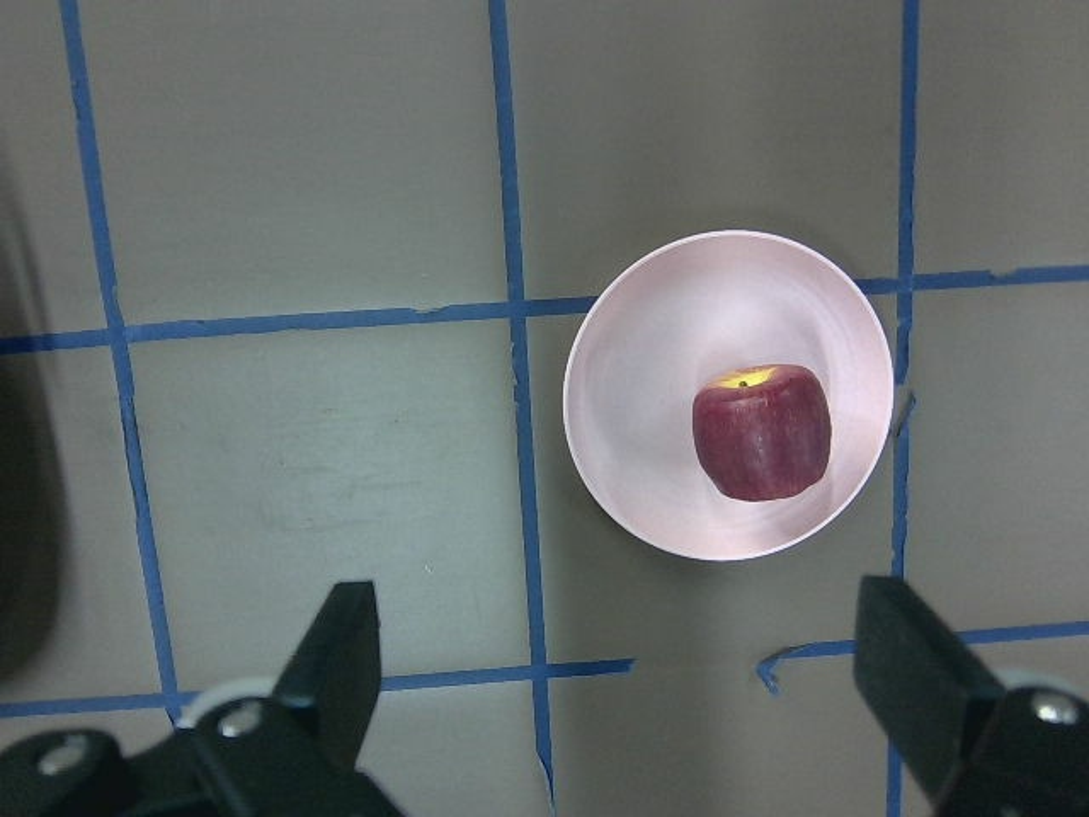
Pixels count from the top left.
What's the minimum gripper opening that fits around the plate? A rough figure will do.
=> 19 cm
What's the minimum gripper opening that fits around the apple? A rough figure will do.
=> 7 cm
